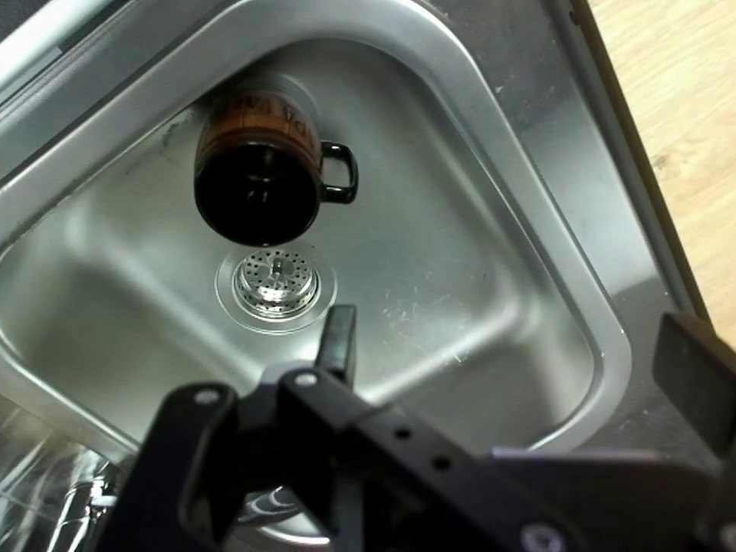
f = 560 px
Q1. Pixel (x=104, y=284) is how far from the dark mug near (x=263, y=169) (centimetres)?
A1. About 21 centimetres.

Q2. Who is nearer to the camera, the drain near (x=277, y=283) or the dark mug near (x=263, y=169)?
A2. The dark mug, by the look of it.

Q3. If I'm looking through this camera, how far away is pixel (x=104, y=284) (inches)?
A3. Maybe 20 inches.

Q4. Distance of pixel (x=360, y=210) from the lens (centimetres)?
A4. Approximately 54 centimetres.

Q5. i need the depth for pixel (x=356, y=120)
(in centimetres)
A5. 49 centimetres or so.

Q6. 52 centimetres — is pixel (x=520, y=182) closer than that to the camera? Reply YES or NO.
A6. YES

